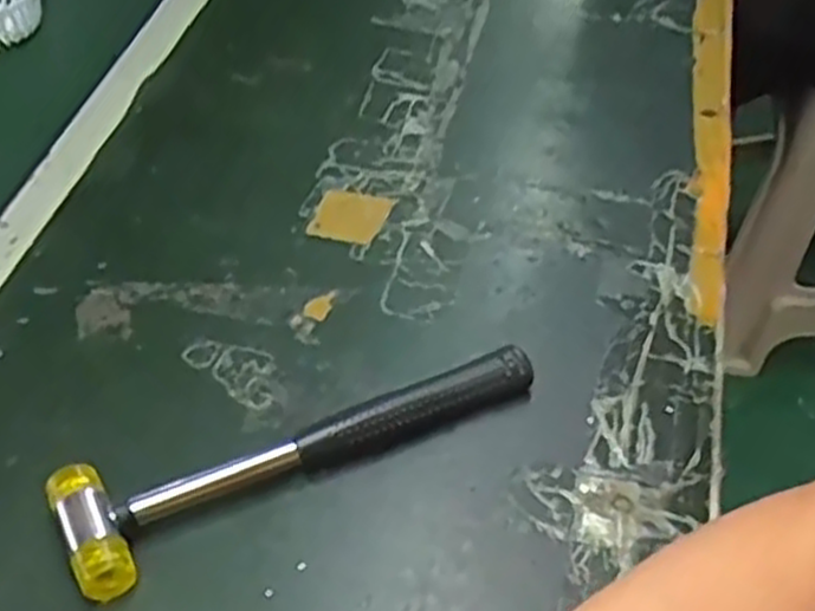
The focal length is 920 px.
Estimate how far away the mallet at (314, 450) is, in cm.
45.1
